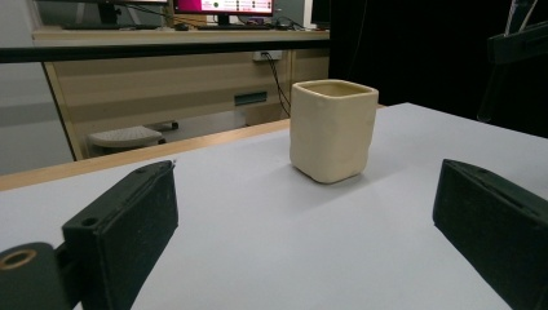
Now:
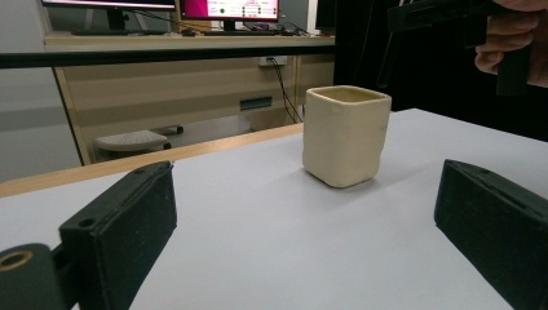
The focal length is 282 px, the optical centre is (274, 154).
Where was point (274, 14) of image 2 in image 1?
[269, 8]
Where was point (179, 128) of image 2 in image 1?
[173, 124]
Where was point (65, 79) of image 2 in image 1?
[55, 75]
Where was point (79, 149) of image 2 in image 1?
[71, 145]
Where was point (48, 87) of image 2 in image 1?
[39, 82]
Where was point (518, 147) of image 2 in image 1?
[508, 142]
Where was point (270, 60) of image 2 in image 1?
[265, 54]
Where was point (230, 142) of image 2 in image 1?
[220, 138]
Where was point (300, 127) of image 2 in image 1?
[288, 122]
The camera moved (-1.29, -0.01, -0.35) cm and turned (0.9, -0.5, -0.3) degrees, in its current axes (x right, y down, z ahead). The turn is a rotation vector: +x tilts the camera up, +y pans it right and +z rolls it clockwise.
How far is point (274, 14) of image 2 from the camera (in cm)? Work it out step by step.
Match in image 1: (269, 8)
Lens distortion: small
Without the rotation = (269, 8) rotated by (-0.9, 0.5, 0.3) degrees = (272, 14)
Shift in x = 272 - 274 = -2 px, too small to triangulate
Depth ≈ 188.1 cm
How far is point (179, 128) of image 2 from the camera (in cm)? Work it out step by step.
Match in image 1: (173, 124)
Lens distortion: small
Without the rotation = (173, 124) rotated by (-0.9, 0.5, 0.3) degrees = (176, 128)
Shift in x = 176 - 179 = -3 px, too small to triangulate
Depth ≈ 222.8 cm
